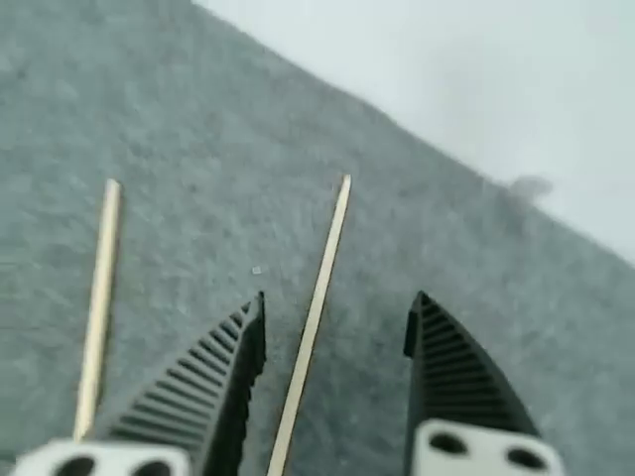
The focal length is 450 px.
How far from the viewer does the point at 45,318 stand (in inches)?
7.66

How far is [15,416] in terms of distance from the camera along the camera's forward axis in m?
0.175

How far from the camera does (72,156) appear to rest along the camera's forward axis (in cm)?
23.4

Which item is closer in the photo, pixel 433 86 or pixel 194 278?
pixel 194 278

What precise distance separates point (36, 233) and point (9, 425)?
85 mm

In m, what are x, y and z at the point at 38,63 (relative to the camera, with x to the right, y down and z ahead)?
(-0.159, -0.101, 0.257)

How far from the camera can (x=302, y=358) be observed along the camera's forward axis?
221 millimetres

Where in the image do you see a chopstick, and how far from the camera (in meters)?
[317,298], 0.238 meters

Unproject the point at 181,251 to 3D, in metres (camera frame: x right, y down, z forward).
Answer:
(-0.068, 0.006, 0.227)

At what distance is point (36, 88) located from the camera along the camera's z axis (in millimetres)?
249

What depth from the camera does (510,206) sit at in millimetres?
317

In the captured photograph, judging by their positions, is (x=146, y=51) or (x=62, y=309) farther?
(x=146, y=51)

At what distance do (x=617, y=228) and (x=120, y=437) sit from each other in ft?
1.130

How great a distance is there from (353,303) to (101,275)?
127 millimetres

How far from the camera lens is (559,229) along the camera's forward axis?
319 millimetres

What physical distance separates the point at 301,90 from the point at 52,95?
0.149 meters

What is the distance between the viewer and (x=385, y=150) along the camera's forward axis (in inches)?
12.03
